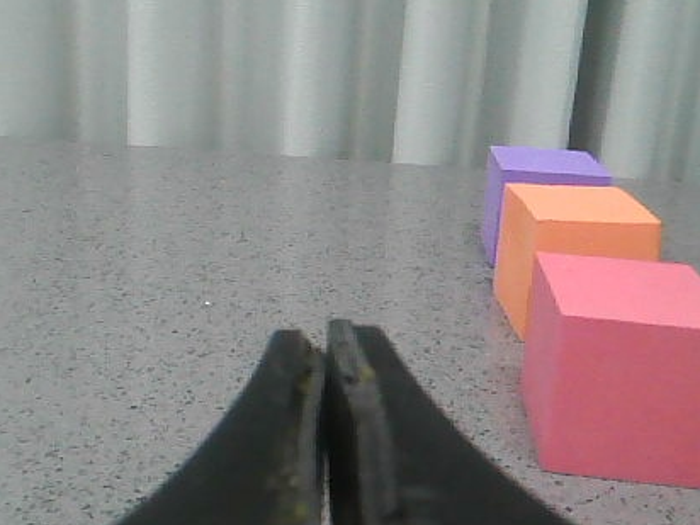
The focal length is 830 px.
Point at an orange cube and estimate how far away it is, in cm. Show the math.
Location: (598, 221)
Opposite edges: (495, 274), (629, 194)
Size in the image = sqrt((629 - 495)**2 + (274 - 194)**2) = 156 px
Real size ~ 7.8 cm
Distance = focal length * real size / size in the image = 830 * 7.8 / 156 = 41.5 cm
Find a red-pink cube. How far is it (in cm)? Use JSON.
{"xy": [632, 367], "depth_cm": 28.2}
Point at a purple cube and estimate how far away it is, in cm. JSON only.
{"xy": [512, 163], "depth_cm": 48.5}
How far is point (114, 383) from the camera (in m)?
0.338
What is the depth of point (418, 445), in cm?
8.4
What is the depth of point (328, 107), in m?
0.717
